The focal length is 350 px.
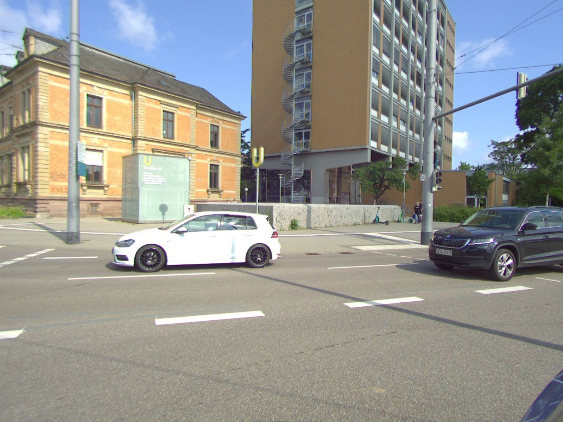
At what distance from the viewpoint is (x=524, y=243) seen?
7.90m

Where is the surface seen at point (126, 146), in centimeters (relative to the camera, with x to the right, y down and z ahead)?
(-1316, -529, 2962)

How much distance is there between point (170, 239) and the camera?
819cm

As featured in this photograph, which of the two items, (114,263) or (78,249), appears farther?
(78,249)

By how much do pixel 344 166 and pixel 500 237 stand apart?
41359 millimetres

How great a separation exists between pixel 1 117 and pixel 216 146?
19456 mm

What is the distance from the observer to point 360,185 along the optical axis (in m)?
36.8

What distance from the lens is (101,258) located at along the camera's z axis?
9806 mm

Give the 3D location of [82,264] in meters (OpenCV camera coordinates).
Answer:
(-4.89, 1.28, 8.63)

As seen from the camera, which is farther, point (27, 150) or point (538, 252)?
point (27, 150)

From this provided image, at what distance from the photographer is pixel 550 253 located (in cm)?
815

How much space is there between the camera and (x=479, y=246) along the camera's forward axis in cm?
775

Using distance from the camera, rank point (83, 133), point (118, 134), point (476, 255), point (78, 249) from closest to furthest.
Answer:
point (476, 255), point (78, 249), point (83, 133), point (118, 134)

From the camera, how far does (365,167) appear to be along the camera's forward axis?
124 feet

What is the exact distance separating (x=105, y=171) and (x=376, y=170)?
25.9 meters

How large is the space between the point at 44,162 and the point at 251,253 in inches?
911

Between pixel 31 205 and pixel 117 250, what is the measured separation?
70.3 feet

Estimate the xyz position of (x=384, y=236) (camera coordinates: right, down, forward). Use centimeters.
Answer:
(506, 121, 1705)

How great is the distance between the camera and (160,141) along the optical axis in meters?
31.3

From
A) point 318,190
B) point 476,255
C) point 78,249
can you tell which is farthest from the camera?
point 318,190

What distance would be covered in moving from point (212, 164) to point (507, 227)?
32.6 meters

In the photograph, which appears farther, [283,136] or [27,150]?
[283,136]

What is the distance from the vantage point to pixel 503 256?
7626 mm
